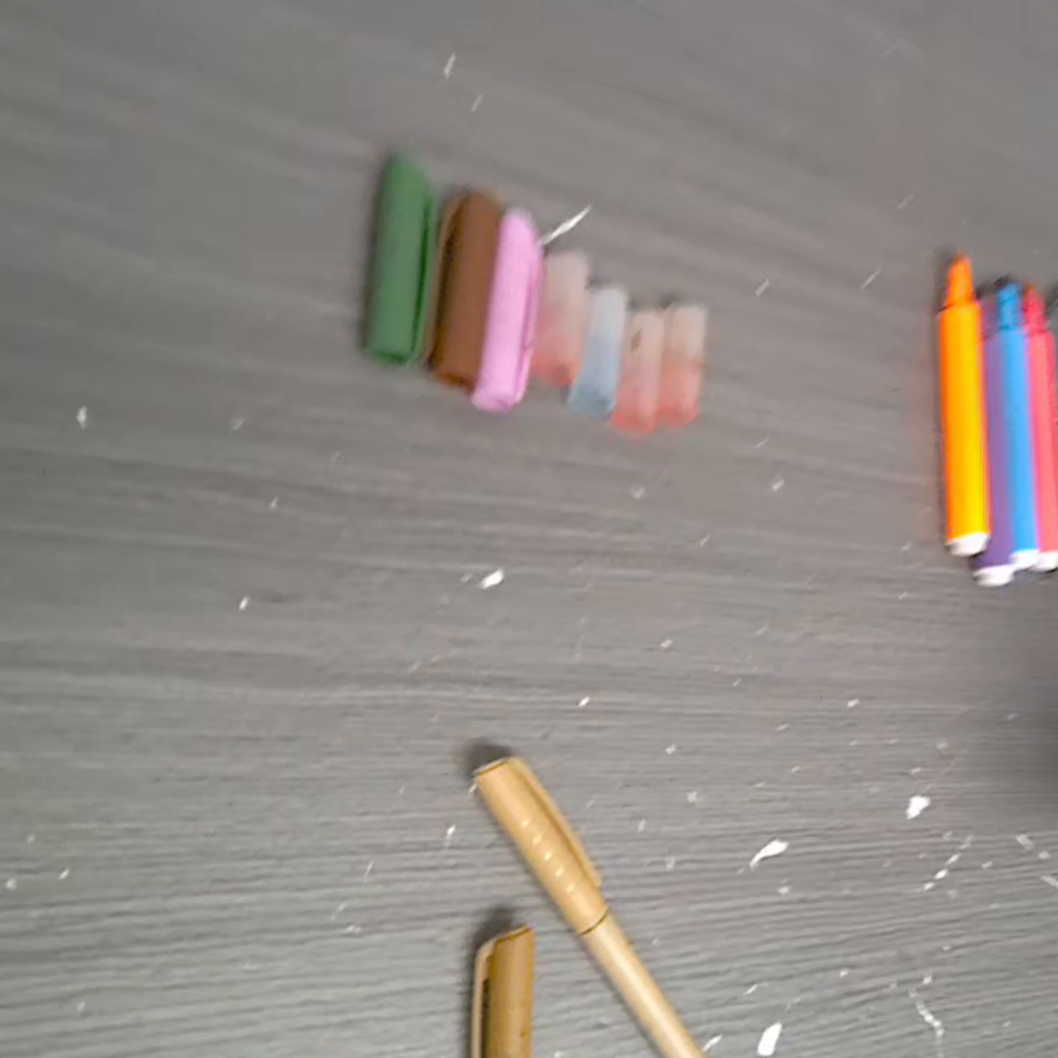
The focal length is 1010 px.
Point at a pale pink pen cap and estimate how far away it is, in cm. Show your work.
Position in the image: (520, 259)
Opposite edges: (495, 410), (529, 215)
Apparent size = sqrt((529 - 495)^2 + (410 - 215)^2) = 198 px
Actual size: about 6.2 cm
Depth = focal length * actual size / apparent size = 1010 * 6.2 / 198 = 31.6 cm
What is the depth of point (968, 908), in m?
0.41
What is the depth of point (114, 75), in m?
0.27
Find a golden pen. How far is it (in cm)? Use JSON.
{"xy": [510, 791], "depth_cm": 30.0}
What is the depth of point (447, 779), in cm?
30.2
